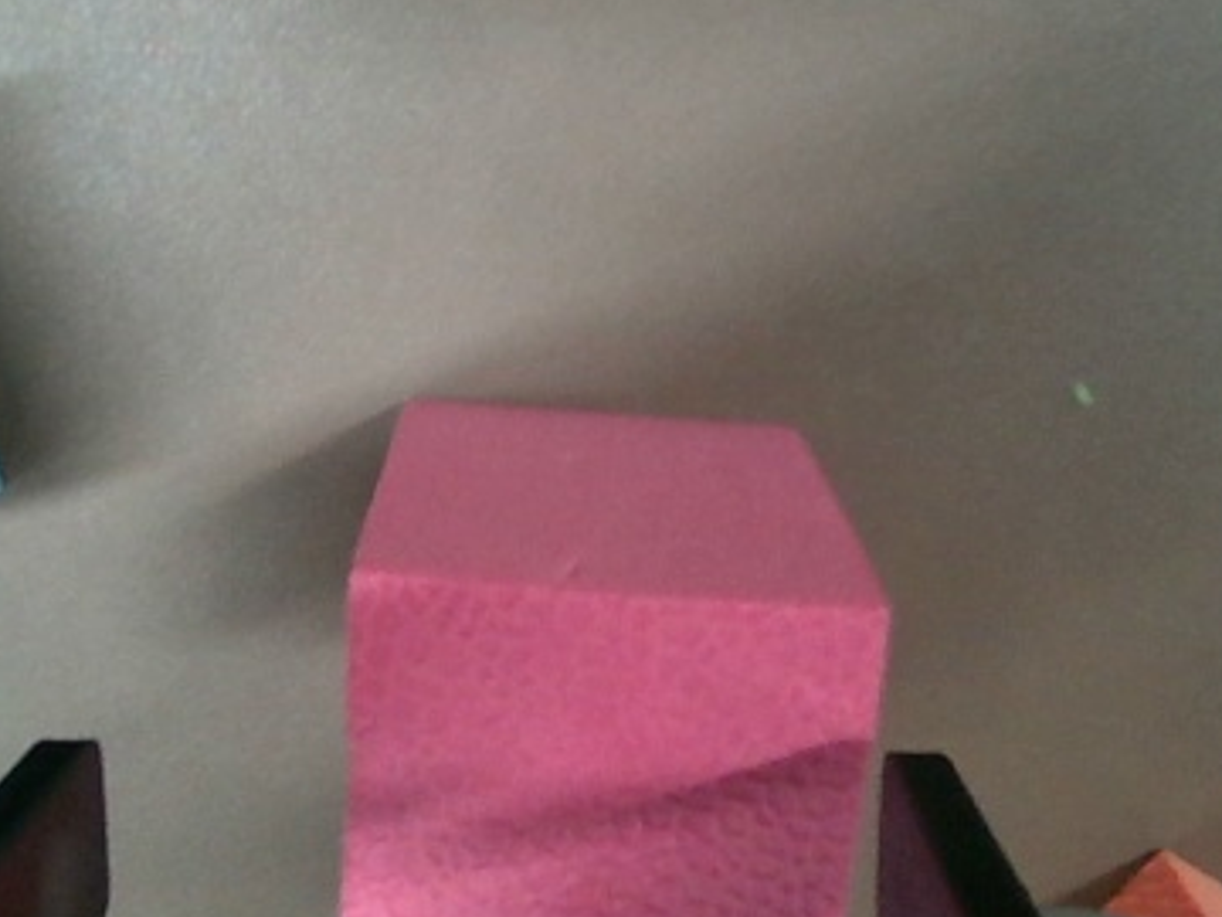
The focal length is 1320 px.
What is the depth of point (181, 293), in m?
0.194
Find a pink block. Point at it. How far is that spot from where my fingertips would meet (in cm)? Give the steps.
Where the fingertips would meet: pixel (494, 818), depth ≈ 16.4 cm
Pink block: pixel (622, 619), depth ≈ 14.4 cm
Ahead = object depth − fingertip depth = 14.4 − 16.4 = -2.0 cm
Right of the fingertips ≈ 1.5 cm
Down from the fingertips ≈ -3.0 cm
Distance = √(ahead² + right² + down²) = √((-2.0)² + 1.5² + (-3.0)²) = 3.9 cm
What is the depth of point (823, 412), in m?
0.200
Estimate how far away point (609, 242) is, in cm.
19.3
